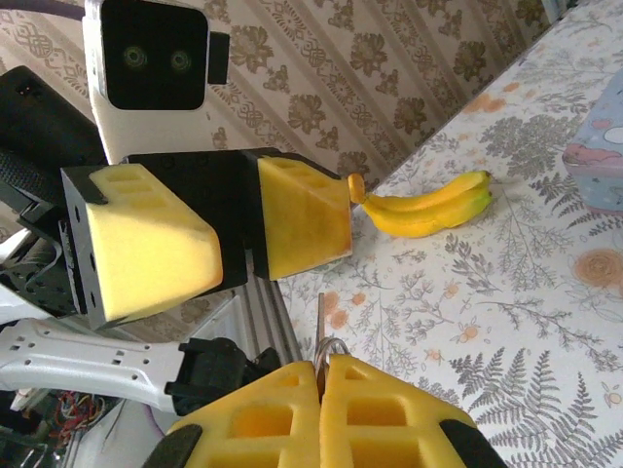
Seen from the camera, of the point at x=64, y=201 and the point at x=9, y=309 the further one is the point at x=9, y=309.
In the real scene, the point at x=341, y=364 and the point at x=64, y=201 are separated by 19.7 centimetres, point to point.
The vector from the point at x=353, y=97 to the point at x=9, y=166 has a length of 55.5 centimetres.
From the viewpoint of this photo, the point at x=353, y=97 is 65.8 centimetres away.
